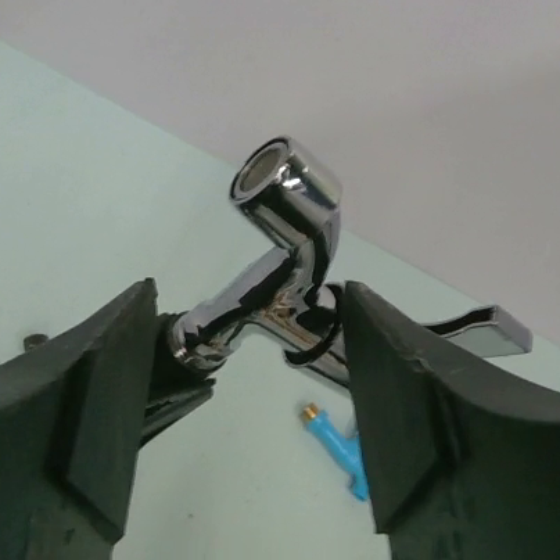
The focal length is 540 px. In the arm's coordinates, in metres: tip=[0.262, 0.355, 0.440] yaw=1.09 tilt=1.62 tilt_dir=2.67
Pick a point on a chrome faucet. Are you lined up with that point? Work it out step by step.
Chrome faucet: at (283, 189)
Where the gripper would land if it went straight down: (247, 292)
Offset right in the image ≈ -0.003 m
Offset up in the image ≈ -0.001 m
Image right, in the arm's axes = (cos(yaw), sin(yaw)) = (cos(1.09), sin(1.09)) = (0.462, 0.887)
Image up, in the arm's axes = (-sin(yaw), cos(yaw)) = (-0.887, 0.462)
Move = offset right · image right + offset up · image up = -0.003 · (0.462, 0.887) + (-0.001) · (-0.887, 0.462) = (0.000, -0.003) m
Target = tip + move = (0.262, 0.355) + (0.000, -0.003) = (0.262, 0.352) m
Length of the move = √(0.000² + (-0.003)²) = 0.003 m
Lined up (within 0.02 m)? 0.003 < 0.02, so yes
